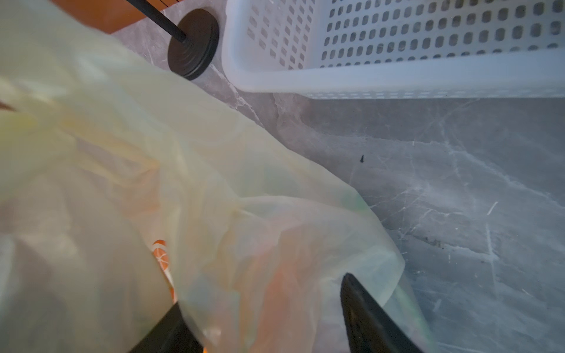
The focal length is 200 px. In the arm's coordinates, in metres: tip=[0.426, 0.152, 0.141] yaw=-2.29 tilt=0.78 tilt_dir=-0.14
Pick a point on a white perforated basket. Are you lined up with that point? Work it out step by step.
White perforated basket: pixel (397, 73)
Going straight down, the gripper lands at: (332, 241)
Error right in the image: about 0.060 m
Error up in the image: about 0.095 m
Image right, in the arm's axes = (cos(yaw), sin(yaw)) = (cos(-2.29), sin(-2.29)) = (-0.659, -0.752)
Image up, in the arm's axes = (-sin(yaw), cos(yaw)) = (0.752, -0.659)
Move = error right * image right + error up * image up = 0.060 * (-0.659, -0.752) + 0.095 * (0.752, -0.659) = (0.032, -0.108) m
Goal = tip + move = (0.426, 0.152) + (0.032, -0.108) = (0.458, 0.044) m
Distance to move = sqrt(0.032^2 + (-0.108)^2) = 0.113 m
Lined up (within 0.02 m)? 0.113 >= 0.02, so no
